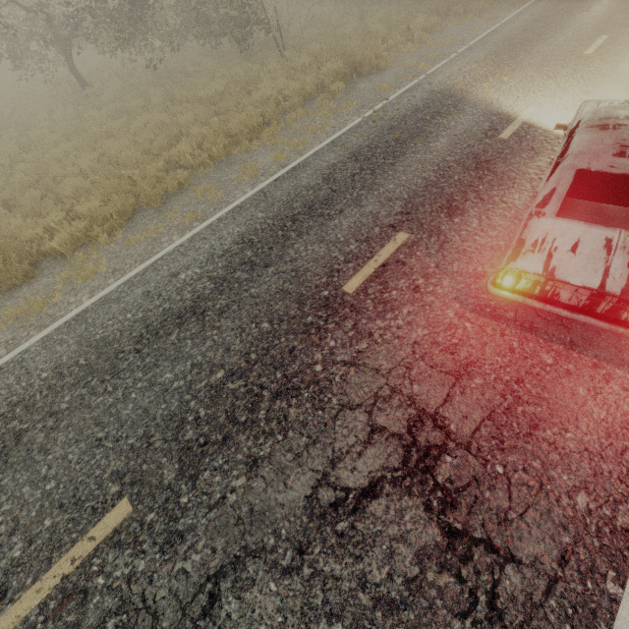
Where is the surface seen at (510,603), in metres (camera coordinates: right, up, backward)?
(1.49, -2.20, -2.39)

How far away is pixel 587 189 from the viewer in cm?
410

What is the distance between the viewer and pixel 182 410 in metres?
3.75

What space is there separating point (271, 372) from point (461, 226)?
145 inches

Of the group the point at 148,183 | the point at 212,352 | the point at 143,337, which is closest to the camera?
the point at 212,352

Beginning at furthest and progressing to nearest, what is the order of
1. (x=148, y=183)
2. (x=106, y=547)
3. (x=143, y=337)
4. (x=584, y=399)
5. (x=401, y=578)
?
(x=148, y=183)
(x=143, y=337)
(x=584, y=399)
(x=106, y=547)
(x=401, y=578)

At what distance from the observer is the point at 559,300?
3.17m

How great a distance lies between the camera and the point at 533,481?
9.28 ft

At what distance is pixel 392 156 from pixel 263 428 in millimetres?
6003

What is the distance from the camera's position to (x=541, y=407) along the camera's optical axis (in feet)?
10.5

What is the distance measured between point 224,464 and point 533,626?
2.82 m

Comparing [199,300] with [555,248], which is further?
[199,300]

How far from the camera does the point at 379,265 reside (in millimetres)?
4688

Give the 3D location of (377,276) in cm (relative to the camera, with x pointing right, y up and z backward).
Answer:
(92, 55, -456)

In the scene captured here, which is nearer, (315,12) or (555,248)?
(555,248)

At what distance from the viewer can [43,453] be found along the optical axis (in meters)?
3.71

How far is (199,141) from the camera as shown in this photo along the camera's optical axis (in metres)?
9.53

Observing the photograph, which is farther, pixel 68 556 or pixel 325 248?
pixel 325 248

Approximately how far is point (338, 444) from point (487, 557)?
4.89 feet

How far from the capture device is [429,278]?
439 centimetres

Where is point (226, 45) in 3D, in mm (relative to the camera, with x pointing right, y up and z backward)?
(-4510, 13782, -16125)

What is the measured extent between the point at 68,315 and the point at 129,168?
5328mm

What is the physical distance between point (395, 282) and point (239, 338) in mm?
2310
